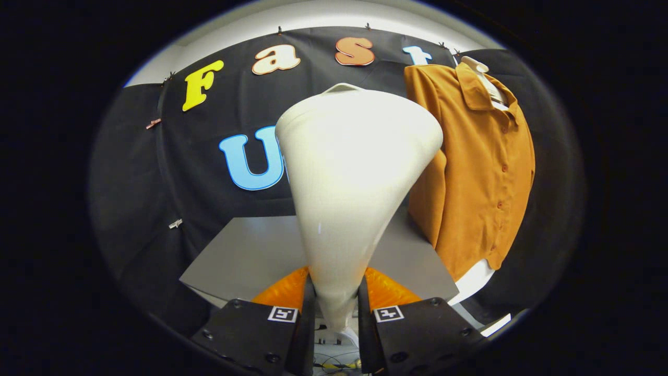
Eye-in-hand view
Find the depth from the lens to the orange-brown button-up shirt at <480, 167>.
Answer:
9.6 inches
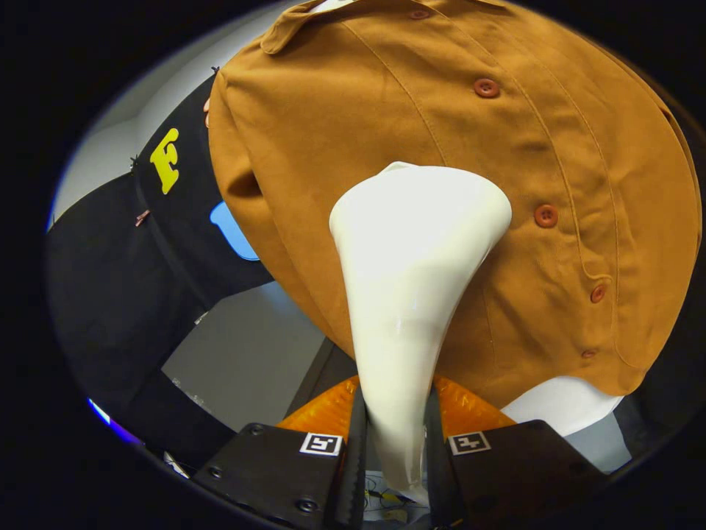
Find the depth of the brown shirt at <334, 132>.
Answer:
5.4 inches
